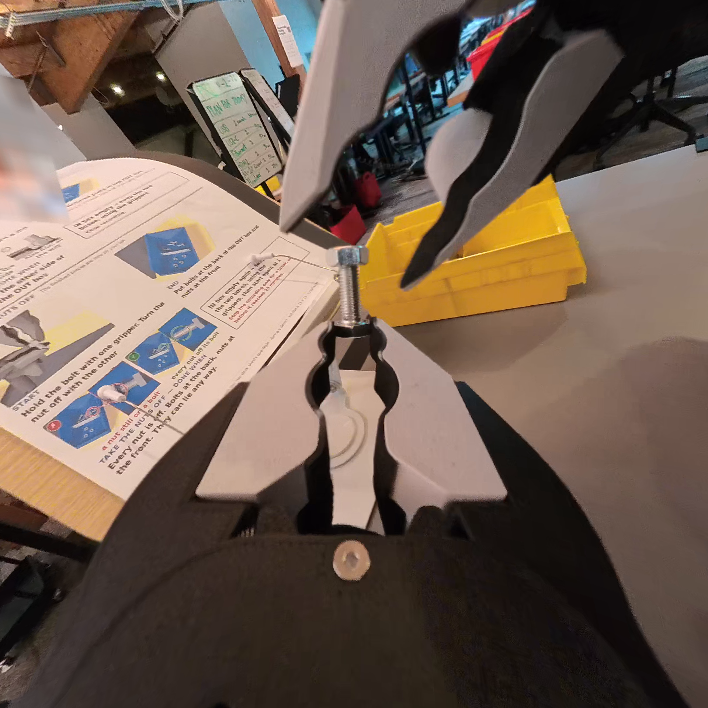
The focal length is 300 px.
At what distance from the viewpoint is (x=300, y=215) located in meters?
0.11

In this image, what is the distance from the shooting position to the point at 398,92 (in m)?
3.44

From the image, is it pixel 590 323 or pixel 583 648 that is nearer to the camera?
pixel 583 648

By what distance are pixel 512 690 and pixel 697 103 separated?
305.7cm

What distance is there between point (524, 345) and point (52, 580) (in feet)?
7.47

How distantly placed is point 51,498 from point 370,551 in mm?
238

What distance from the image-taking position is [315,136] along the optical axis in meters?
0.09

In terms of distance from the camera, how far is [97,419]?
0.681 feet

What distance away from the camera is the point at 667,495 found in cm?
22.0

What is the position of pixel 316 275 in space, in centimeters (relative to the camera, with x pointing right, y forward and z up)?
(-4.0, 31.5, 8.4)

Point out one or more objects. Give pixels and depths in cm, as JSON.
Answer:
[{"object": "silver bolt", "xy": [350, 291], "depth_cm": 13.3}, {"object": "yellow plastic bin", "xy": [498, 276], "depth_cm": 37.5}, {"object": "grey desk", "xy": [613, 344], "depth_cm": 31.7}, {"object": "large printed instruction sheet", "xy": [153, 306], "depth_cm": 25.5}, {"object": "nut", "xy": [350, 329], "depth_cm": 13.3}, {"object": "pale wooden board", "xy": [57, 479], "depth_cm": 18.8}]

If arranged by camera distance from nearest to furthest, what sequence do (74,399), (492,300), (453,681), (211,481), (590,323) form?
(453,681), (211,481), (74,399), (590,323), (492,300)

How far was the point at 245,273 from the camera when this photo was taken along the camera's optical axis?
0.976ft

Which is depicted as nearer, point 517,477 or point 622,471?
point 517,477

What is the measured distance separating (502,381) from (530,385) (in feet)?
0.09

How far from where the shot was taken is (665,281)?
0.34 metres

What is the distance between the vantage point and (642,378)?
282 millimetres

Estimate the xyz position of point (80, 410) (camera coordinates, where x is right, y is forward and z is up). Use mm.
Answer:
(-190, 207, -40)
